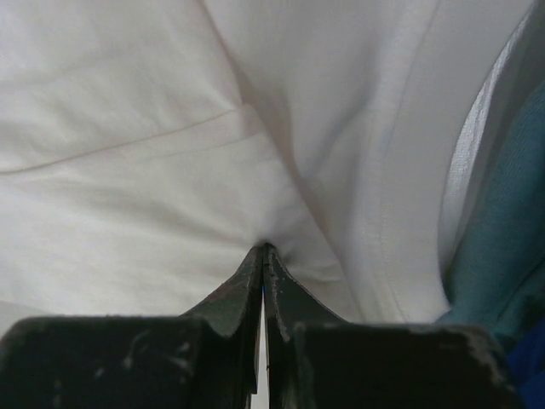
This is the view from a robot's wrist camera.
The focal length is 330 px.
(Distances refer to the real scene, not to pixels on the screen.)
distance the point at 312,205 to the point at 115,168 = 8 centimetres
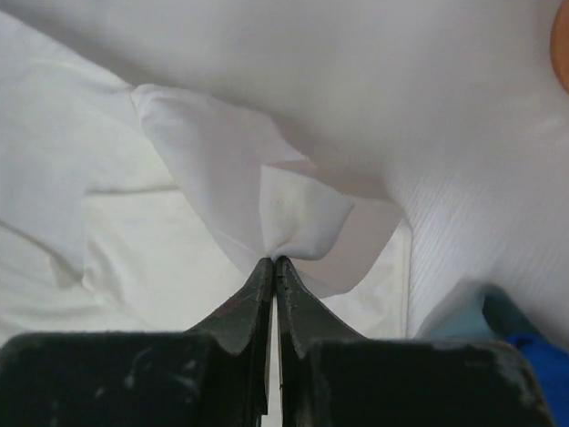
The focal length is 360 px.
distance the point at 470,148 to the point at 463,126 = 2 centimetres
